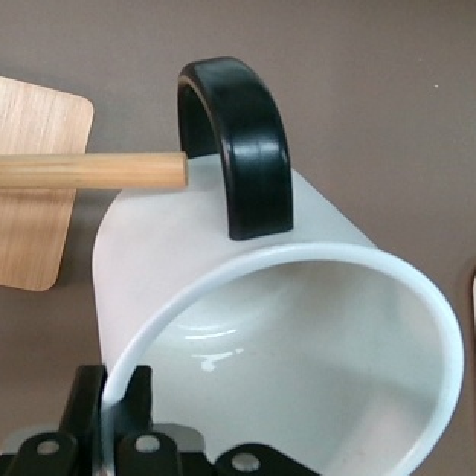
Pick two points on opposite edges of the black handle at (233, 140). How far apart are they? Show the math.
Real size: about 4.8 cm
Edges: (215, 59), (255, 237)
Size in pixels = sqrt((255 - 215)^2 + (237 - 59)^2) = 182 px
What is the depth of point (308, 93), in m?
0.522
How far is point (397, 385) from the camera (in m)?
0.169
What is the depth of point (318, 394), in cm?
19.4
